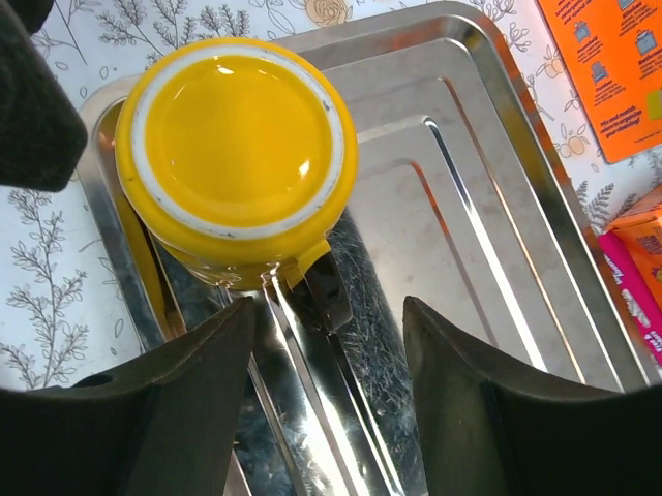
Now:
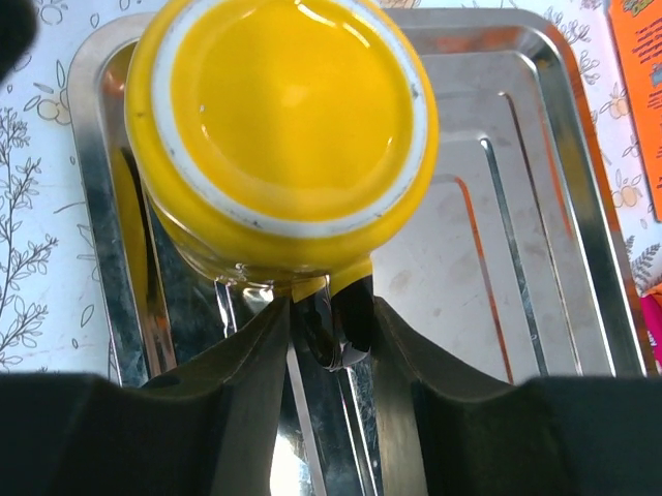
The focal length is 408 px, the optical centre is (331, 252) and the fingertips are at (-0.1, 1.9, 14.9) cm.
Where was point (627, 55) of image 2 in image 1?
[553, 19]
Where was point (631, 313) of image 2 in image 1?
[590, 251]
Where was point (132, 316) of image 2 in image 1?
[153, 322]
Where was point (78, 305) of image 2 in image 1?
[110, 321]
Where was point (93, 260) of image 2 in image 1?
[116, 284]
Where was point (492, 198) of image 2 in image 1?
[446, 172]
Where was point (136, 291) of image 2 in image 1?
[152, 302]
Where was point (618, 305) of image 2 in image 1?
[577, 247]
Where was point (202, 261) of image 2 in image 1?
[201, 271]
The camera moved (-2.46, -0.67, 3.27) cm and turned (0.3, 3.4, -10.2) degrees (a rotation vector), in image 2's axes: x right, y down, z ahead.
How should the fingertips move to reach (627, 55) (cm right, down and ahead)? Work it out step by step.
Match in image 1: (553, 19)
Lens distortion: small
Corrected for the turn = (553, 19) rotated by (-0.3, -3.4, 10.2) degrees = (558, 69)
Disparity in x = 558 − 627 = -69 px
Pixels from centre = 558 − 331 = 227 px
Depth = (focal length × move right − pixels from centre × move ahead) / disparity = (408 × (-2.46) − 227 × 3.27) / (-69) = (-1003.68 − 742.29) / (-69) = -1745.97 / (-69) = 25.3 cm
Right of the camera ≈ 18.7 cm
Down from the camera ≈ -12.4 cm
Offset = (right, down, depth) − fingertips = (18.7, -12.4, 25.3) − (-0.1, 1.9, 14.9) = (18.8, -14.3, 10.4) cm
If I closed now, would that point be between the fingertips? no
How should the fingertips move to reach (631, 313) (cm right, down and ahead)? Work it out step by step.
Match in image 1: (590, 251)
Lens distortion: small
Corrected for the turn = (590, 251) rotated by (-0.3, -3.4, 10.2) degrees = (553, 295)
Disparity in x = 553 − 631 = -78 px
Pixels from centre = 553 − 331 = 222 px
Depth = (focal length × move right − pixels from centre × move ahead) / disparity = (408 × (-2.46) − 222 × 3.27) / (-78) = (-1003.68 − 725.94) / (-78) = -1729.62 / (-78) = 22.2 cm
Right of the camera ≈ 16.6 cm
Down from the camera ≈ 3.4 cm
Offset = (right, down, depth) − fingertips = (16.6, 3.4, 22.2) − (-0.1, 1.9, 14.9) = (16.7, 1.5, 7.3) cm
If I closed now, would that point be between the fingertips? no
